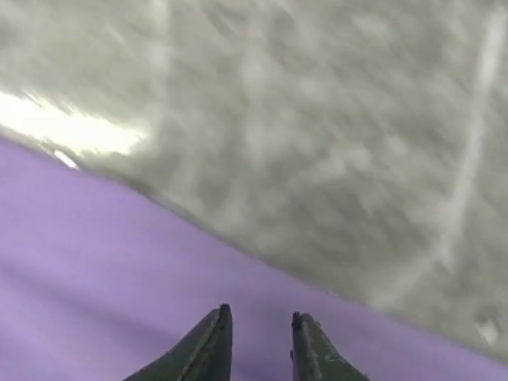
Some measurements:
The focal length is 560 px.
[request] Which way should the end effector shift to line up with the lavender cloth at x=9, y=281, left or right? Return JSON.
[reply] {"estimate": "left"}
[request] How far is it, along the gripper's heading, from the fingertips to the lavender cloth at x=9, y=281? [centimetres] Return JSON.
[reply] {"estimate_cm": 2.9}
